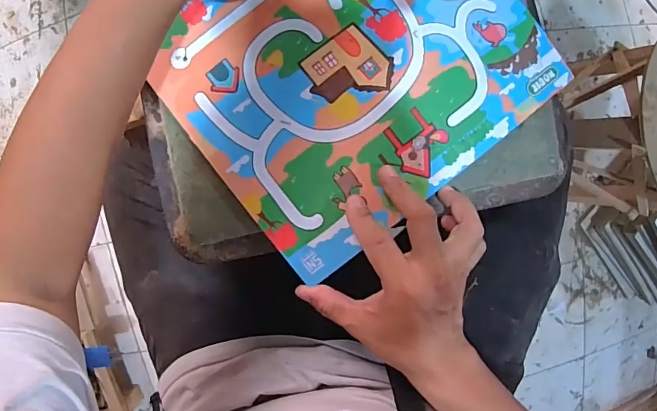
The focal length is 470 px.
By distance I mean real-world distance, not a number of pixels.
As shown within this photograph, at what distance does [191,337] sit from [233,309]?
5.9cm

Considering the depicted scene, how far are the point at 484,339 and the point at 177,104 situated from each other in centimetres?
36.8

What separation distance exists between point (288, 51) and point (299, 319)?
0.266 metres

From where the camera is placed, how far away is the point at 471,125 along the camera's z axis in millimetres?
369

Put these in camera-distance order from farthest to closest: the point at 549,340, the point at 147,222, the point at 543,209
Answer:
the point at 549,340 > the point at 147,222 > the point at 543,209

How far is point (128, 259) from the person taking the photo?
523 millimetres

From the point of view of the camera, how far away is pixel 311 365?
41.7 cm

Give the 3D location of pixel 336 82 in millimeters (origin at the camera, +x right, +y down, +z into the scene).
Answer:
(7, -98, 363)

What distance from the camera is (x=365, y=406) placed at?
38.8 cm

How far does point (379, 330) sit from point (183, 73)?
0.853 feet

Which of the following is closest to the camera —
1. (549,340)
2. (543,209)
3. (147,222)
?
(543,209)

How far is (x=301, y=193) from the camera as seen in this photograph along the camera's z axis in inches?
14.61

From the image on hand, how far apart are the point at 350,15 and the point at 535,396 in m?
1.161

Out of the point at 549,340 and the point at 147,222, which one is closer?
the point at 147,222

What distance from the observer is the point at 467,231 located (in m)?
0.349

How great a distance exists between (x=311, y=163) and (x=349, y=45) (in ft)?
0.331

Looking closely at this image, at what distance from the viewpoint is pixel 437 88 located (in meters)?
0.365

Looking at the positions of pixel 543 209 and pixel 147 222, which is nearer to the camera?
pixel 543 209

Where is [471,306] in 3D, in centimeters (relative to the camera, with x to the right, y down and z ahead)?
(14.4, 10.0, 44.4)

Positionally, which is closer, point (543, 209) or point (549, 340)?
point (543, 209)

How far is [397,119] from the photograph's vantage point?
36.8 cm

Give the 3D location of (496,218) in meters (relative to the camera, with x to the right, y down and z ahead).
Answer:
(0.169, 0.012, 0.445)

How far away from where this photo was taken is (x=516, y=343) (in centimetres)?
45.7
